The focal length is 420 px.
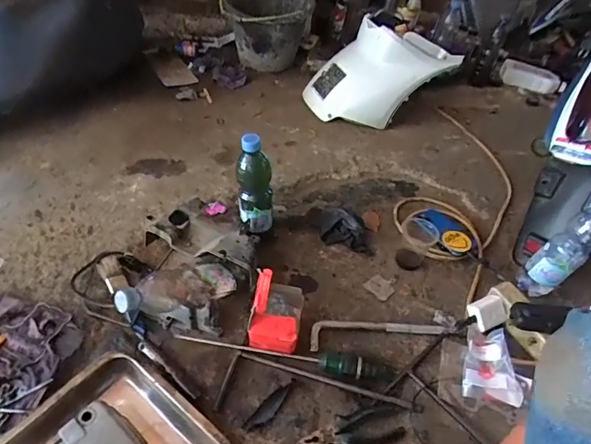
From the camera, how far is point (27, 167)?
1005 millimetres

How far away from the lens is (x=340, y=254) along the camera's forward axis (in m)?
0.867

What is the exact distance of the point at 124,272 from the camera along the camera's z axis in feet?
2.558

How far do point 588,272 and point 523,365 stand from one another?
0.292 meters

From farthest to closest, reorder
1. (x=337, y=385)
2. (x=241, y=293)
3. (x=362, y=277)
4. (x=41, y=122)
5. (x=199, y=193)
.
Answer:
(x=41, y=122) > (x=199, y=193) > (x=362, y=277) > (x=241, y=293) > (x=337, y=385)

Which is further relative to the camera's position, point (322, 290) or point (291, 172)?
point (291, 172)

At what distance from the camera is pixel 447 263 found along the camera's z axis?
85.9 cm

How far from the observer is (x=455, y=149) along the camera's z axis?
1198 mm

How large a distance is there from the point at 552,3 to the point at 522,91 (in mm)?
499

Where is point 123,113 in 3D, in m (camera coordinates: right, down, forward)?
(-0.478, -0.301, 1.167)

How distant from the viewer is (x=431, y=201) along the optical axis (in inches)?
39.74

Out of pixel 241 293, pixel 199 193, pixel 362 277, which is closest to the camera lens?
pixel 241 293

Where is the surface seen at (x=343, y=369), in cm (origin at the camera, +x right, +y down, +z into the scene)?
(7.8, 23.8, 68.4)

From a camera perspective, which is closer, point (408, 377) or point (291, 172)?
point (408, 377)

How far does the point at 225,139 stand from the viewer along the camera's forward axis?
3.620 ft

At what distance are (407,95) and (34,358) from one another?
3.427ft

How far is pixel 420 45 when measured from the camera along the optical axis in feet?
3.440

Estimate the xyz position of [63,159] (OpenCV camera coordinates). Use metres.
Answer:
(-0.563, -0.151, 1.019)

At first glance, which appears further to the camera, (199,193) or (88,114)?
(88,114)

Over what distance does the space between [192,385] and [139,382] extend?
8.0 centimetres

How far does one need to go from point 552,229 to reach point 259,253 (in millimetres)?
616

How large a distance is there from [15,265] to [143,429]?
41.0cm

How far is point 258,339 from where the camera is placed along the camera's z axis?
0.661m
